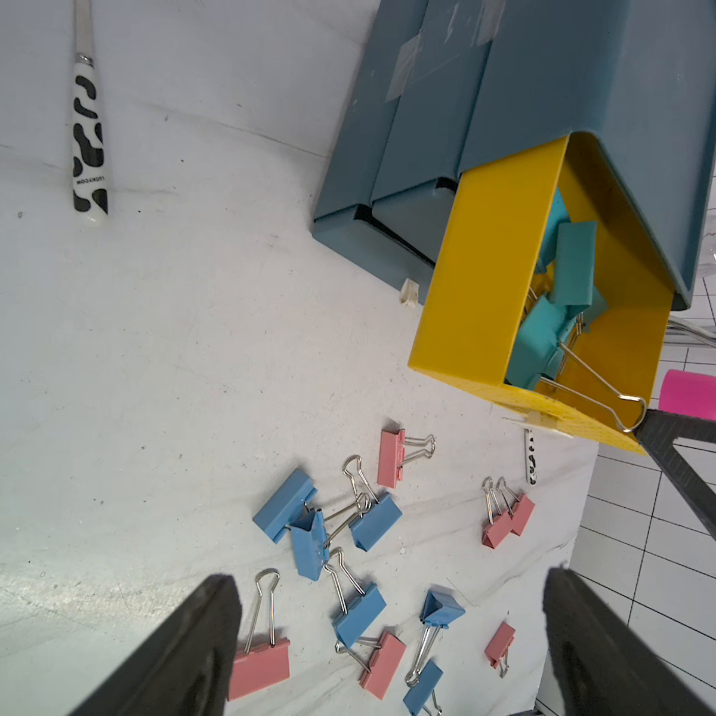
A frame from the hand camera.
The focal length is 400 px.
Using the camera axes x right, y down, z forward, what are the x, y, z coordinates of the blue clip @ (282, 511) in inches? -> (-3.0, 4.4, 12.5)
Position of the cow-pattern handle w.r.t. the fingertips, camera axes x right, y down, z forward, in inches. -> (-6.3, -5.4, 5.1)
